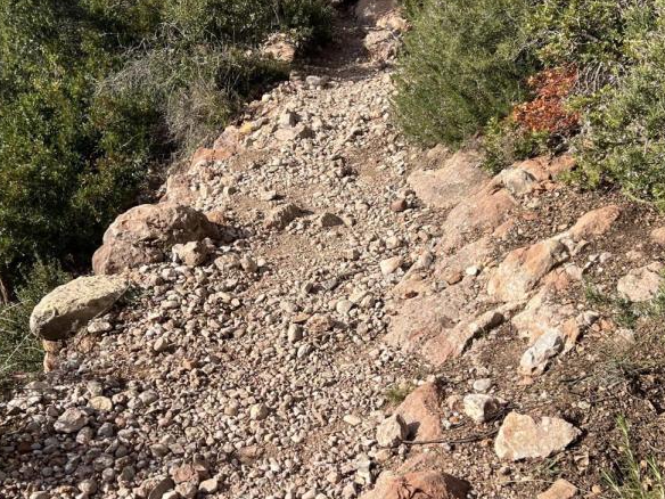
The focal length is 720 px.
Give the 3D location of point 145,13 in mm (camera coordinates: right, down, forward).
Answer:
(-3074, -3876, 11682)

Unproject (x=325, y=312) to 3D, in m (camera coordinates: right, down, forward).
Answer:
(-0.07, 0.57, 6.54)

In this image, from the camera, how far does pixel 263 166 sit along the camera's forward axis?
906 cm

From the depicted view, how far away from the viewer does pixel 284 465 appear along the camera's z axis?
16.2 feet

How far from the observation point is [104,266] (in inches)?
285

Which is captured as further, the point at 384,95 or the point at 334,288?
the point at 384,95

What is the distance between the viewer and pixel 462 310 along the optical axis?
19.3ft

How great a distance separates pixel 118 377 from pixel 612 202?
4270 mm

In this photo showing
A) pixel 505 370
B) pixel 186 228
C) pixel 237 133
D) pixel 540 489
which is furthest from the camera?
pixel 237 133

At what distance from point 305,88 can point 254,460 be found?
678cm

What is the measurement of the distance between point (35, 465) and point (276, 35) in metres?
8.73

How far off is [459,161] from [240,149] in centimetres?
311

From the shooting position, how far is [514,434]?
14.8 feet

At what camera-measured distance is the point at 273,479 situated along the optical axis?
4.83 m

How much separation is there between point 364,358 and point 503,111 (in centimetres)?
305

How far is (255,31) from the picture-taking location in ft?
38.2

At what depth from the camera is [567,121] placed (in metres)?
6.84

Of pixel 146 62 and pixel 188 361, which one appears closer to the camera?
pixel 188 361

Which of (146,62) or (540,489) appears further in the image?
(146,62)

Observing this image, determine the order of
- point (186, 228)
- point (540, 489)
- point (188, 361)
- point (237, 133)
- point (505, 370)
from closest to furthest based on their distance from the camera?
point (540, 489) < point (505, 370) < point (188, 361) < point (186, 228) < point (237, 133)

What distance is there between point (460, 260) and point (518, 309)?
3.23ft

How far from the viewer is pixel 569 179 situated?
19.9 ft

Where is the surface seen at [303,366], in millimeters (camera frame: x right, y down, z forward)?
(-243, 958, 5928)
